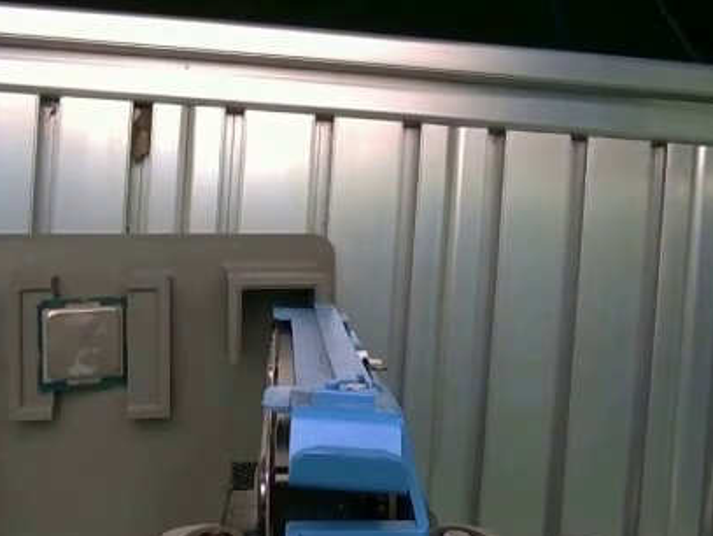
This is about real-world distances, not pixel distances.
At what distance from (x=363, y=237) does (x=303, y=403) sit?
0.187 m

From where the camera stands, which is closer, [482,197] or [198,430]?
[198,430]

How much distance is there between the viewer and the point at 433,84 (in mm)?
312

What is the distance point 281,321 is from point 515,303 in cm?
15.1

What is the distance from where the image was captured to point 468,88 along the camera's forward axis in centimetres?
31.5

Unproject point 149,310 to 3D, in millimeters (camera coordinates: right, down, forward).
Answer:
(-86, 18, 282)

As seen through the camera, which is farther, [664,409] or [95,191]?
[664,409]

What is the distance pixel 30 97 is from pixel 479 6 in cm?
99.9

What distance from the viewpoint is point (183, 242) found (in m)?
0.288

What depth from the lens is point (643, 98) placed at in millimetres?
329

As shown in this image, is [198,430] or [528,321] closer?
[198,430]

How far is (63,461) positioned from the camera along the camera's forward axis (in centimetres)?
28.6

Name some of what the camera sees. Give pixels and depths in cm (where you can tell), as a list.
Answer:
- chip (83,345): 27.7 cm
- disk (330,384)
- grey tray (193,466): 29.6 cm

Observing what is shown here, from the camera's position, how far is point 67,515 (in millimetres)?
289

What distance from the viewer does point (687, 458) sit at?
0.351 metres

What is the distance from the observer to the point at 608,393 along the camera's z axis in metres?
0.341

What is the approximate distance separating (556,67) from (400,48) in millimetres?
73

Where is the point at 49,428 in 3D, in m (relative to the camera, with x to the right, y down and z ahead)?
(-0.129, 0.068, 0.284)
